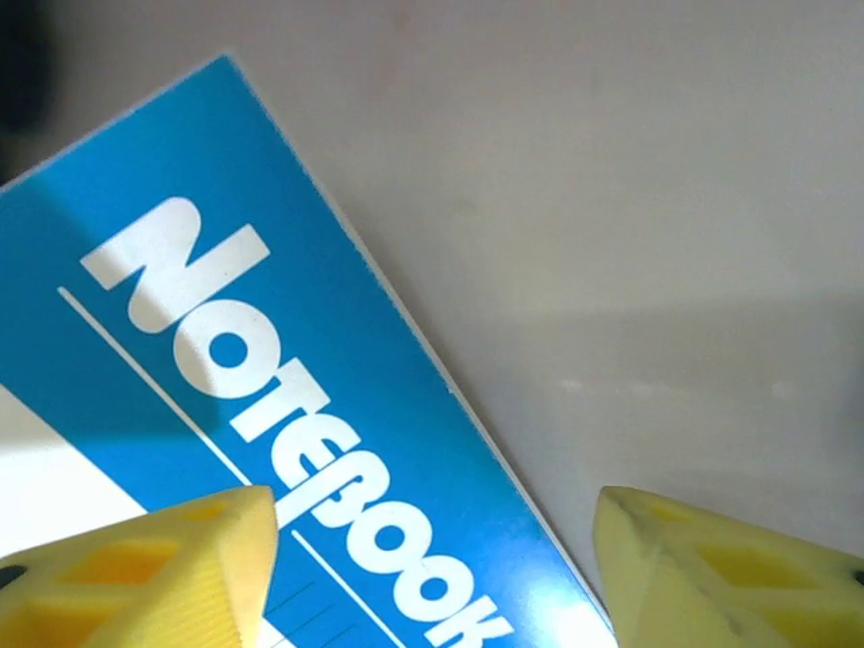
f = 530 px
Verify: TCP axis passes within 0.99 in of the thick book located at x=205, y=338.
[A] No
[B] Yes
A
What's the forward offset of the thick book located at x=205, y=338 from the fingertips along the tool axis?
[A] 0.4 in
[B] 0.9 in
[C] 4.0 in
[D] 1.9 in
A
